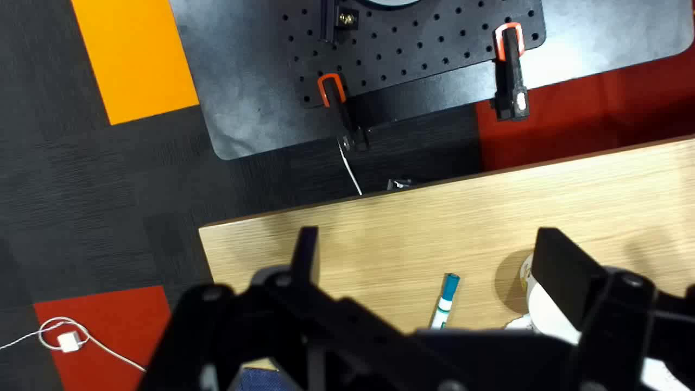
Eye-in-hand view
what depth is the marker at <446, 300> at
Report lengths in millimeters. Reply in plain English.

Roughly 547 millimeters from the viewpoint.

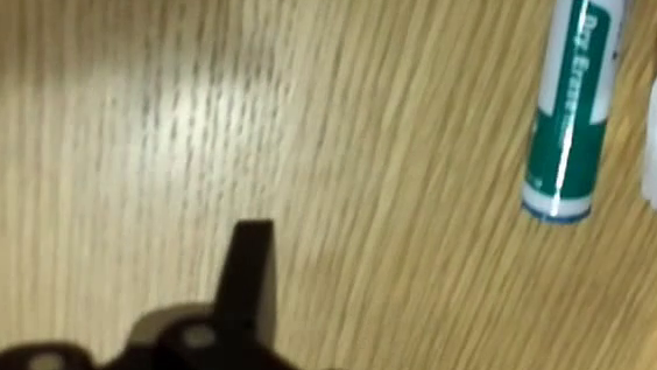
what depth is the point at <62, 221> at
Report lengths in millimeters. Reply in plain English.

Roughly 252 millimeters from the viewpoint.

